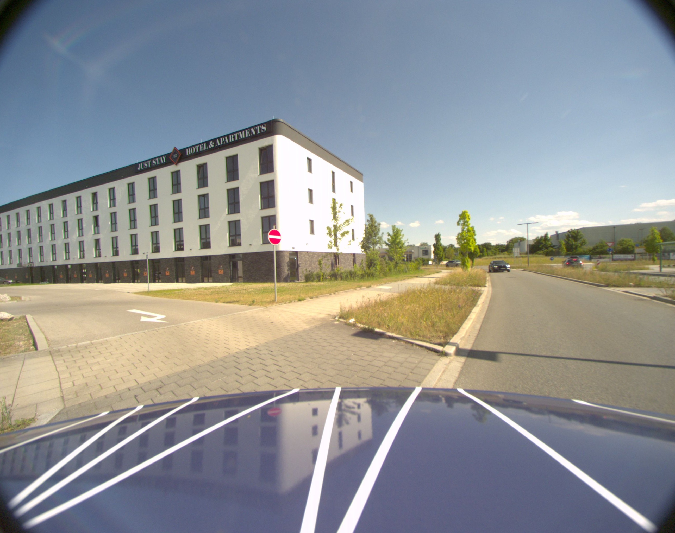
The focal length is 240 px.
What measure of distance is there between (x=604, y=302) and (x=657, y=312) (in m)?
2.04

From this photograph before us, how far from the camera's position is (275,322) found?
6636mm

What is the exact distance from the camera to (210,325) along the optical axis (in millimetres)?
6288

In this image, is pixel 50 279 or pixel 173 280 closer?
pixel 173 280

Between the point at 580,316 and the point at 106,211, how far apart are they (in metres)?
45.7

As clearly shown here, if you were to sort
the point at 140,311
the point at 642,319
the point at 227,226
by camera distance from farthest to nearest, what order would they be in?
the point at 227,226
the point at 140,311
the point at 642,319

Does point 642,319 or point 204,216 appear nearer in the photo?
point 642,319

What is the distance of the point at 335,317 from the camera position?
719 centimetres

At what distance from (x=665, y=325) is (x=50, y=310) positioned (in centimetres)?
2306

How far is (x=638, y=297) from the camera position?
8.76m

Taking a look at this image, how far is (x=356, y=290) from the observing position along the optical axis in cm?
1324

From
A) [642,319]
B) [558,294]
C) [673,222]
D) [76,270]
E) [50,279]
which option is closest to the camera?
[642,319]

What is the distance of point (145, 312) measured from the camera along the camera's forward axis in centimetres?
918

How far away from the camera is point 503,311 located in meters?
7.79

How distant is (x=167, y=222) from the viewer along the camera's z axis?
26.7 metres

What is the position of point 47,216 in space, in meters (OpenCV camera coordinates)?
(-46.02, -8.34, 37.46)

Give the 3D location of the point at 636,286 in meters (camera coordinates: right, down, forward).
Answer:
(13.40, 0.80, 10.66)

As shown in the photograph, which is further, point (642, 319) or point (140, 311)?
point (140, 311)

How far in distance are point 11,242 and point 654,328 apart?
77.7m

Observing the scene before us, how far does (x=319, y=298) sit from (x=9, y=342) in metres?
8.41

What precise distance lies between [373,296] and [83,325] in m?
10.6

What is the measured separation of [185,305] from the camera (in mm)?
10701

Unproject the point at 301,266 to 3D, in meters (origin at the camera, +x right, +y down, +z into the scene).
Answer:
(-3.58, -0.28, 22.83)
